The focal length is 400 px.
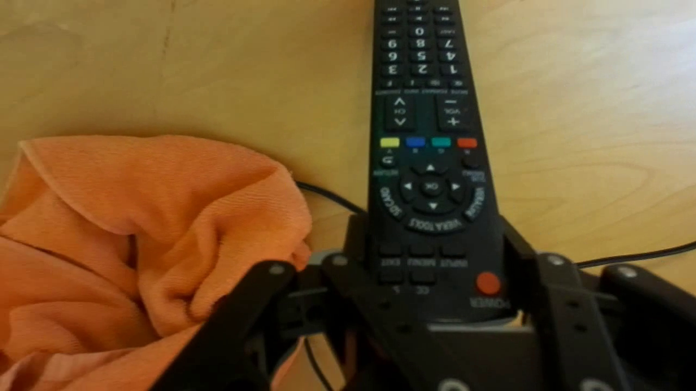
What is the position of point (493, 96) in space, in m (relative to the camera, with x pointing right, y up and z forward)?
(0.098, 0.069, 0.273)

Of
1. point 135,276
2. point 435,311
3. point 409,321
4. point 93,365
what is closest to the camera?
point 409,321

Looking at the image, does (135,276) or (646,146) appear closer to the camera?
(646,146)

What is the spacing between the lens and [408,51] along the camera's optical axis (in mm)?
195

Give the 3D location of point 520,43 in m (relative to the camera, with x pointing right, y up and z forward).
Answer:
(0.111, 0.101, 0.260)

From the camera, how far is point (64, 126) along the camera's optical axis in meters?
0.31

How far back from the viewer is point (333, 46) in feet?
0.89

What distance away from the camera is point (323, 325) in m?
0.12

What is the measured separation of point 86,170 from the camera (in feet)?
0.88

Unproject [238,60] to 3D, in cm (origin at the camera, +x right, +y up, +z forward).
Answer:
(-7.8, 9.6, 27.8)

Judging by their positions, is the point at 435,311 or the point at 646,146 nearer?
the point at 435,311

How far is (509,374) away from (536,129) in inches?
9.22

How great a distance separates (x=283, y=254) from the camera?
0.865 feet

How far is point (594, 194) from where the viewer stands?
291 mm

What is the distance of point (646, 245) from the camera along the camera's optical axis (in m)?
0.30

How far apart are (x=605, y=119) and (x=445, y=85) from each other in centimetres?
16.0

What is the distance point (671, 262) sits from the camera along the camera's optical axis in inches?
11.98

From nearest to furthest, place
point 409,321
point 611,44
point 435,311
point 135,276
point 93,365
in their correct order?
1. point 409,321
2. point 435,311
3. point 93,365
4. point 611,44
5. point 135,276

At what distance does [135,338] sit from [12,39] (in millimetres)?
230

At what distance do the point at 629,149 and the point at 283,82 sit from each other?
0.25m

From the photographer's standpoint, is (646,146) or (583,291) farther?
(646,146)

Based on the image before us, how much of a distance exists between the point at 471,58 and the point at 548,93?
0.189 ft

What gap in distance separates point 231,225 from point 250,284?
17.1 cm
